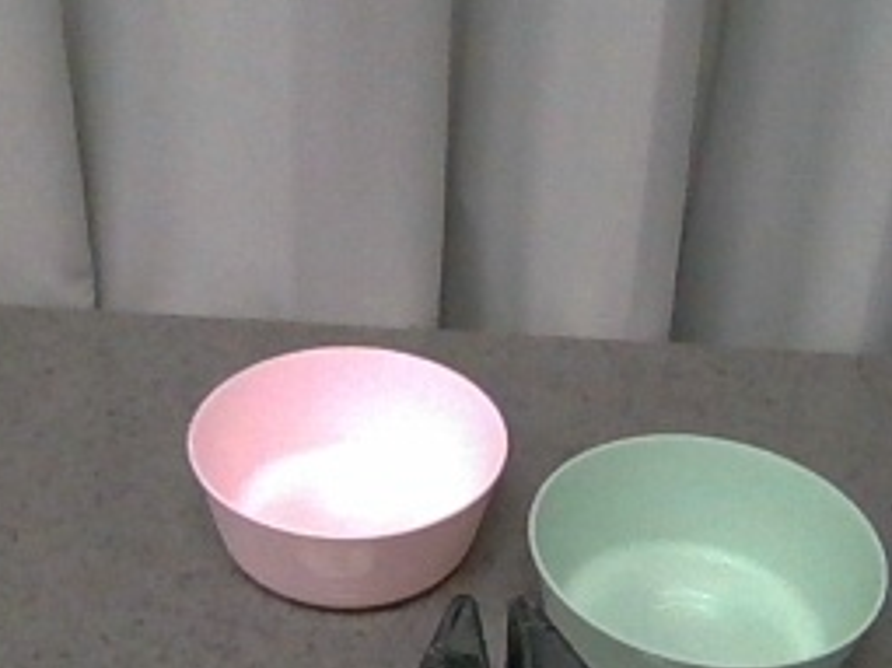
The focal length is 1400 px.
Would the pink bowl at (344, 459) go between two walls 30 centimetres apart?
Yes.
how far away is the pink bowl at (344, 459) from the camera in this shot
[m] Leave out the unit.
0.575
